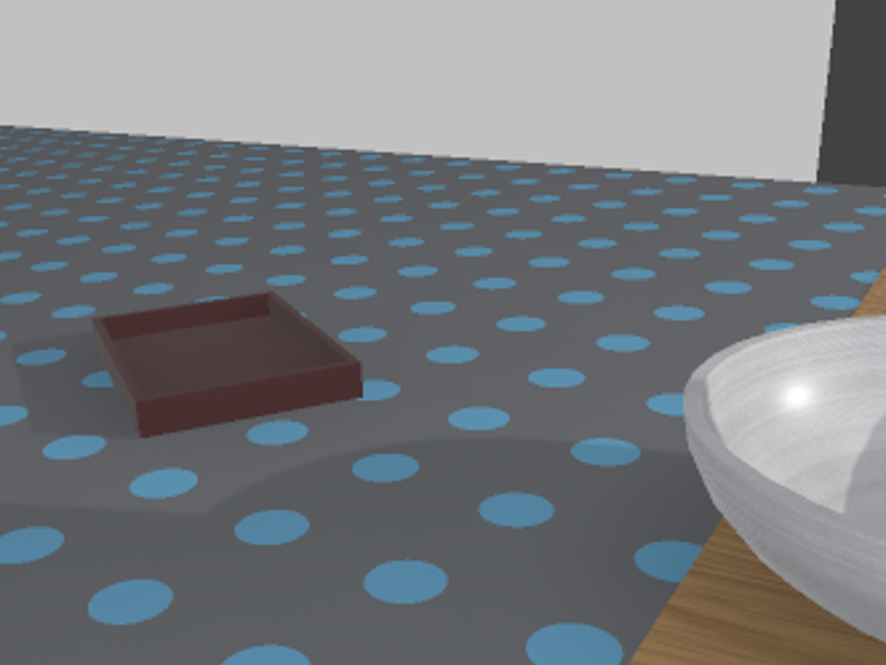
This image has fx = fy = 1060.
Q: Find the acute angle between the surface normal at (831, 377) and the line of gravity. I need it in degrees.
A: 65°
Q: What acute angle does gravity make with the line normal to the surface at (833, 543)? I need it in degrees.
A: 80°
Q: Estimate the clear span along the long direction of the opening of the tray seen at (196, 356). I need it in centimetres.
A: 8.5cm
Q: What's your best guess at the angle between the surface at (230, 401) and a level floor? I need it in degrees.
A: 89°
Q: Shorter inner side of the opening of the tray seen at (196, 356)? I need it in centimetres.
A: 6.0cm
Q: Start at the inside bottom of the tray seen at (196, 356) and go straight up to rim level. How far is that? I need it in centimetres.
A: 0.8cm
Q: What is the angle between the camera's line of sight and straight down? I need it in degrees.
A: 72°
